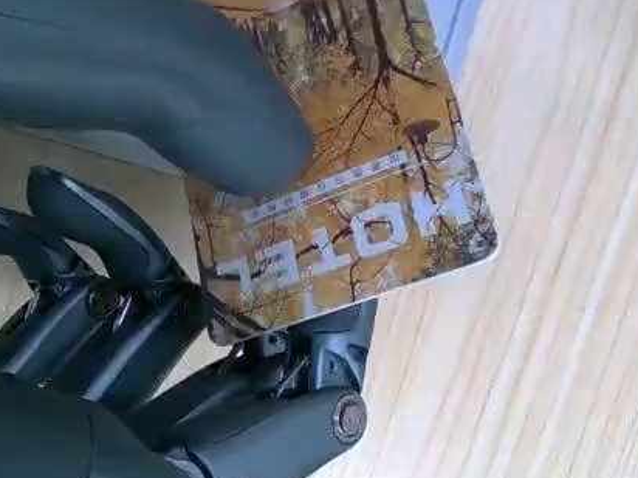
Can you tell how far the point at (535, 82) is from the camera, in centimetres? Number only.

19.5

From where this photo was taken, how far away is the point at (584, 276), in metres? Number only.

0.213

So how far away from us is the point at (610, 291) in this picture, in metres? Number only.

0.218

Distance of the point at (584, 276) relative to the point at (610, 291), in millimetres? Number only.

13

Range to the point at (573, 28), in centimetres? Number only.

19.6

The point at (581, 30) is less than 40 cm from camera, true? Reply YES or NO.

YES

